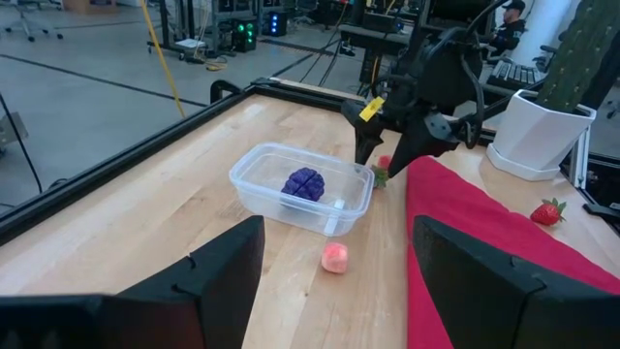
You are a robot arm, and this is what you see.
- Before I pick it up, is the pink fruit seen at (334, 258) wider than 60 mm? Return a boolean.
= False
- Estimate depth: the red toy strawberry seen at (382, 182). (Unit: millimeters) Number only.
= 500
- Between the pink fruit seen at (334, 258) and the small red strawberry seen at (545, 216), which is nearer the lens?
= pink fruit
- Tell me the distance from the viewpoint to the purple fruit seen at (304, 185). (Unit: millimeters) Number only.
= 398
